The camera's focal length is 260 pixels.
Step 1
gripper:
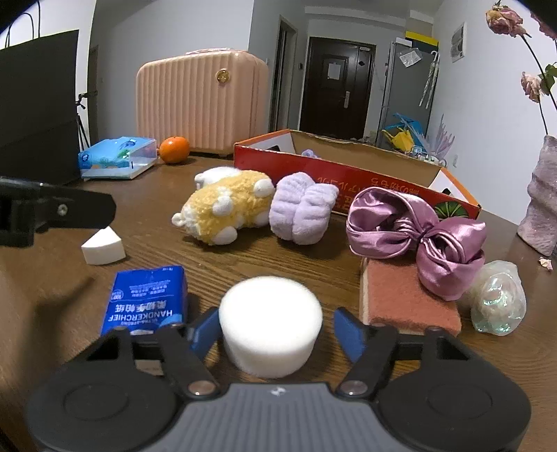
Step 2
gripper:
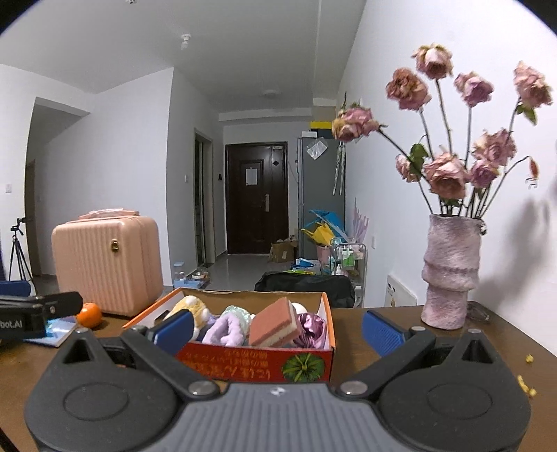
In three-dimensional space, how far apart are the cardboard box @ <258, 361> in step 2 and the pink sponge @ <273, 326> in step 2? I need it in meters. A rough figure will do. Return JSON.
{"estimate_m": 0.05}

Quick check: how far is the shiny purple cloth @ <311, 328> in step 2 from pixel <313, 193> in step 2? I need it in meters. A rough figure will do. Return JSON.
{"estimate_m": 2.77}

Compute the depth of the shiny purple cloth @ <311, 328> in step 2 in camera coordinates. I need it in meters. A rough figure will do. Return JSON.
{"estimate_m": 0.40}

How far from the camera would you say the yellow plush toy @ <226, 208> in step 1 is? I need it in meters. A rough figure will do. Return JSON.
{"estimate_m": 0.23}

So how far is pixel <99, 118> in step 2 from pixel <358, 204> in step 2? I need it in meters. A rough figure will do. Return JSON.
{"estimate_m": 3.44}

